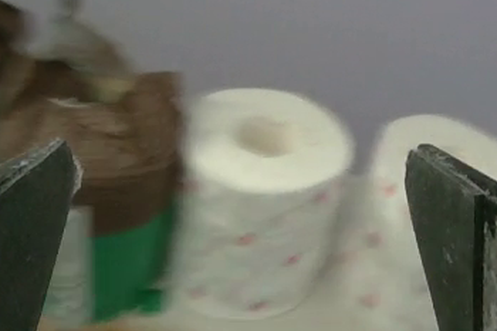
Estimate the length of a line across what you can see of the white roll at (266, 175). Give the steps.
Actual size ≈ 14.4 cm
Endpoints: (252, 318), (275, 91)
Size in the image = √((275 - 252)² + (318 - 91)²) = 228 px
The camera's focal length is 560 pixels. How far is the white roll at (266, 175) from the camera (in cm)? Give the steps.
Distance = focal length · actual size / size in the image = 560 · 14.4 / 228 = 35.4 cm
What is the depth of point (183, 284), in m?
0.358
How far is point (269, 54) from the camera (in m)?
0.609
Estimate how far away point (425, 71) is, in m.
0.596
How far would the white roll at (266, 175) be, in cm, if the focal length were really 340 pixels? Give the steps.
Distance = focal length · actual size / size in the image = 340 · 14.4 / 228 = 21.5 cm
